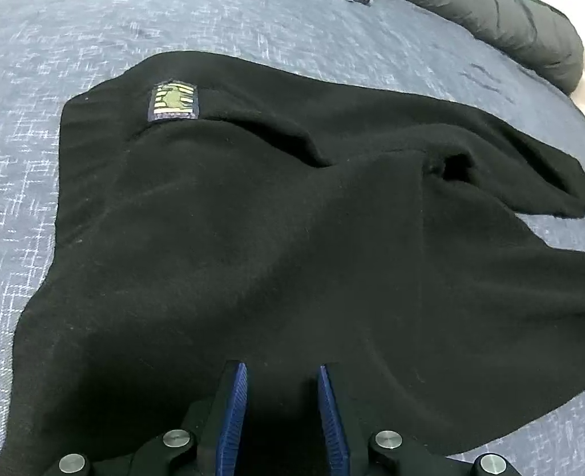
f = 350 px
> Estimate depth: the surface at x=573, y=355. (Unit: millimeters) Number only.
243
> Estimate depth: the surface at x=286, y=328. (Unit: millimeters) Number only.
148
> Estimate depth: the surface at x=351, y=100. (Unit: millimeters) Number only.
280
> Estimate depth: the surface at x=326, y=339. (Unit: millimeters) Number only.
155
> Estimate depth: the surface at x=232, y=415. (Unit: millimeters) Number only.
86
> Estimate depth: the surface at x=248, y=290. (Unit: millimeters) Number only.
140
